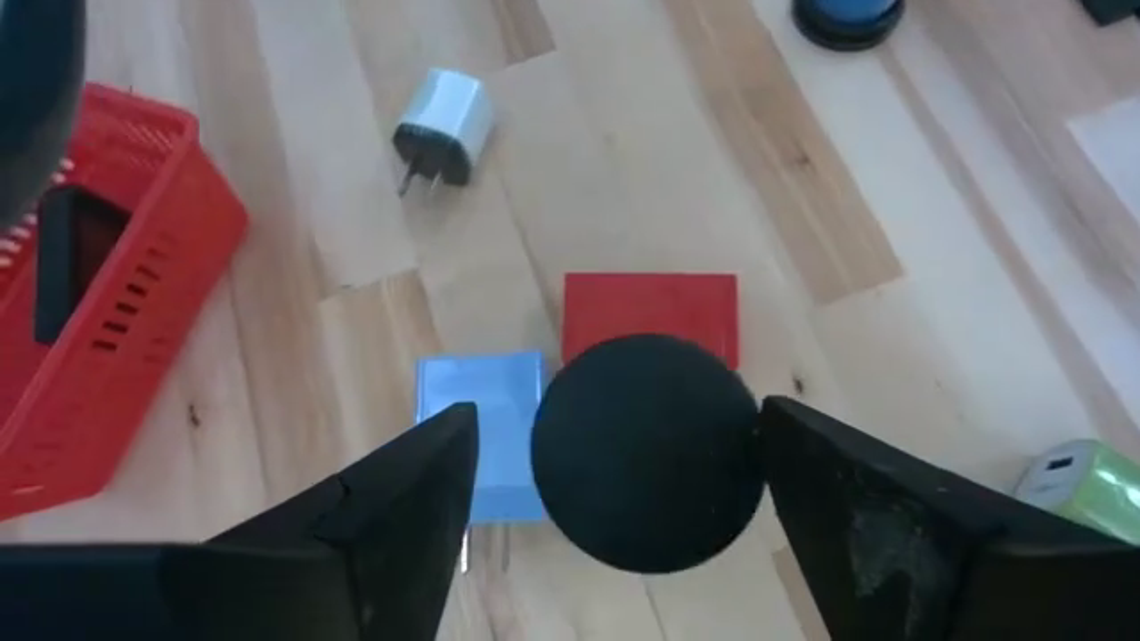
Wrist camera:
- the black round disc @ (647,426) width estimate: 4 cm.
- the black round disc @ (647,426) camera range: 11 cm.
